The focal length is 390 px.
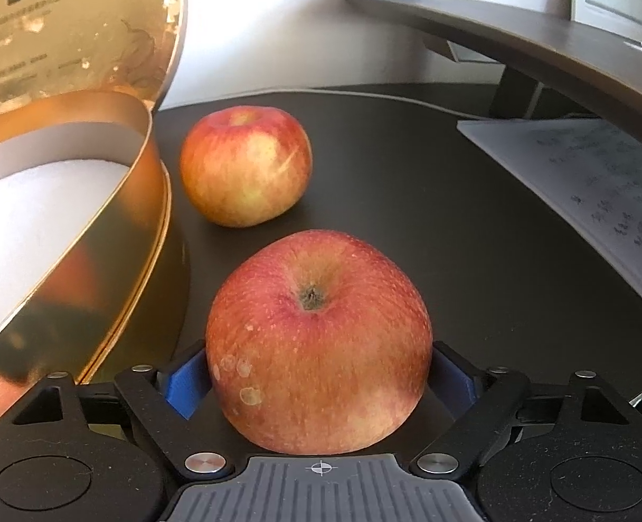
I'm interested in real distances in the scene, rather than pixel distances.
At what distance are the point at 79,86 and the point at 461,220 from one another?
14.02 inches

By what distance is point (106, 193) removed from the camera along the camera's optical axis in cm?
25.8

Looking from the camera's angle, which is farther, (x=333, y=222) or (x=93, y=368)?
(x=333, y=222)

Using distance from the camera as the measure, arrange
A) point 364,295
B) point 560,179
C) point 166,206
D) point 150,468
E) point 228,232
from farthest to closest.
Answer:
point 560,179, point 228,232, point 166,206, point 364,295, point 150,468

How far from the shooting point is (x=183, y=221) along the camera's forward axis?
257 mm

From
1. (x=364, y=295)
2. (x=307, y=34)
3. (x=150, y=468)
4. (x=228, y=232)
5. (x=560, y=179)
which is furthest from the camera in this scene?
(x=307, y=34)

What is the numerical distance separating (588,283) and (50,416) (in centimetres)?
27.2

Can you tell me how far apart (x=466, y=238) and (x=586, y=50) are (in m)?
0.142

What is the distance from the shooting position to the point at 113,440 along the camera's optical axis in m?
0.061

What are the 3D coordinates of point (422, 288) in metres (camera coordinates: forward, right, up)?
(0.210, 0.055, -0.015)

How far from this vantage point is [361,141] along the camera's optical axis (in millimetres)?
347

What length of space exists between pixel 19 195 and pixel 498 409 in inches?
14.64

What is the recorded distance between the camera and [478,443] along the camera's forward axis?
62 mm

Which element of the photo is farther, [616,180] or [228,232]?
[616,180]

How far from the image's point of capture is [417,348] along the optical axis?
10.8cm

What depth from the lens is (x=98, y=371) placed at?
12.2 cm

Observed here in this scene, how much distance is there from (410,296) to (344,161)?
0.225m

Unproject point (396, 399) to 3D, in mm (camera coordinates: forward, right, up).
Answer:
(103, 21, -38)

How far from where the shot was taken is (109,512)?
0.143ft

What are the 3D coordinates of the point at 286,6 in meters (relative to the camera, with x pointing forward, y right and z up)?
(0.395, -0.042, 0.302)

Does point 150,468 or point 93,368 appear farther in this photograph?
point 93,368

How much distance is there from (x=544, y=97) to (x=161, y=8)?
41.8 centimetres

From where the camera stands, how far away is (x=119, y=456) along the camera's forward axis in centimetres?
5.7
